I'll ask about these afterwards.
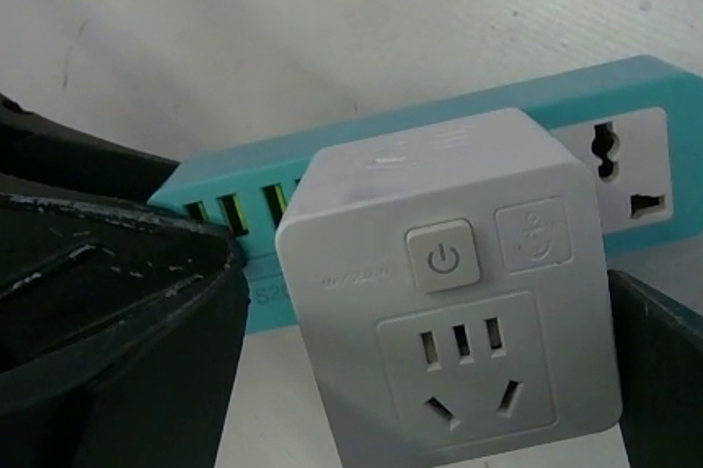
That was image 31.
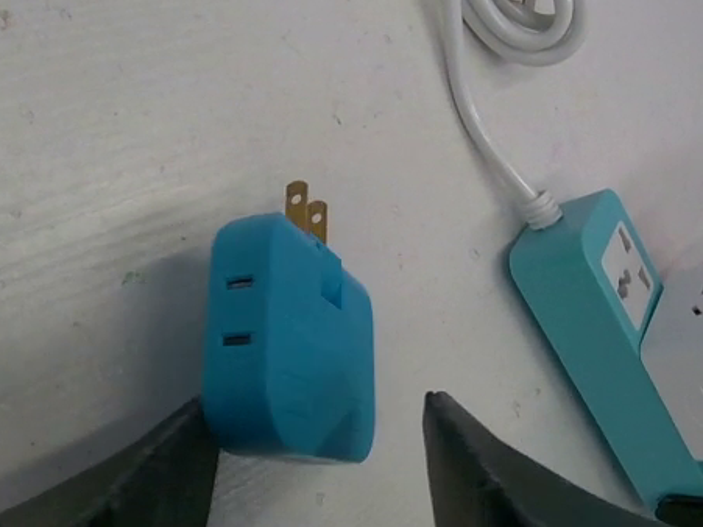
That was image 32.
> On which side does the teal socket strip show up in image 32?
right
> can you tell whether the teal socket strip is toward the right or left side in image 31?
left
